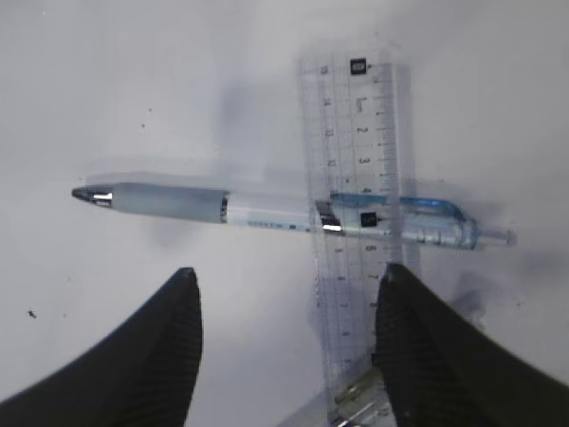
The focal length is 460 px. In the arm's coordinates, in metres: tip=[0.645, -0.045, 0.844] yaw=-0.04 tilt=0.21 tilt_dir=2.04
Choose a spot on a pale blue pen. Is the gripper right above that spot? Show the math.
Pale blue pen: at (270, 208)
Going straight down, the gripper lands at: (296, 225)
Gap right in the image ≈ -0.009 m
Gap up in the image ≈ 0.007 m
Image right, in the arm's axes = (cos(yaw), sin(yaw)) = (cos(-0.04), sin(-0.04)) = (0.999, -0.040)
Image up, in the arm's axes = (-sin(yaw), cos(yaw)) = (0.040, 0.999)
Move = gap right * image right + gap up * image up = -0.009 * (0.999, -0.040) + 0.007 * (0.040, 0.999) = (-0.009, 0.007) m
Goal = tip + move = (0.645, -0.045) + (-0.009, 0.007) = (0.636, -0.038) m
Distance to move = sqrt((-0.009)^2 + 0.007^2) = 0.011 m
Lined up (within 0.02 m)? 0.011 < 0.02, so yes
